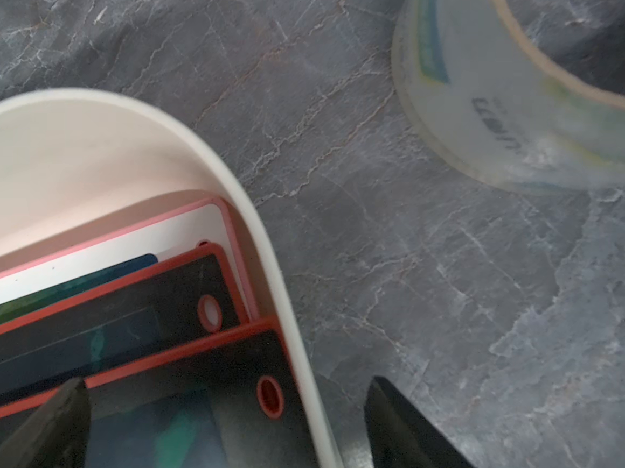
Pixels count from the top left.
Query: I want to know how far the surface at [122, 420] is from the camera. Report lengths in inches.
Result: about 4.2 inches
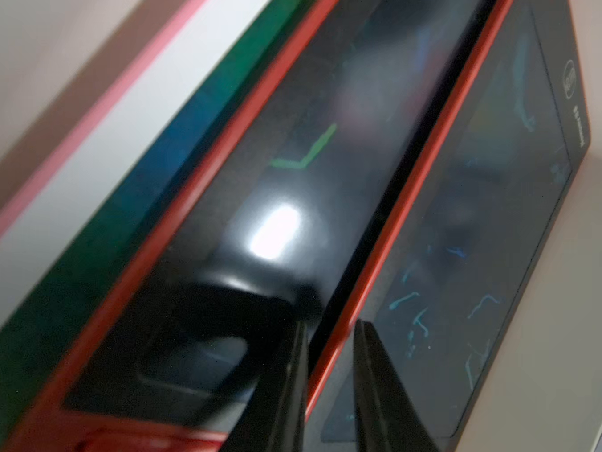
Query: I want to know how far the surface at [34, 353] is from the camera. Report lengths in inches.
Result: about 2.6 inches
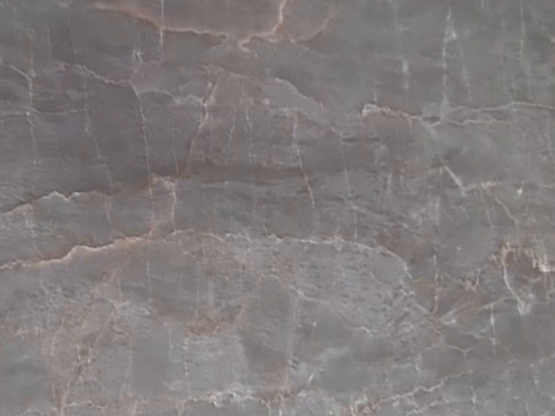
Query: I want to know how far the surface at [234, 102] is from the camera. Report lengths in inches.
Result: about 9.5 inches
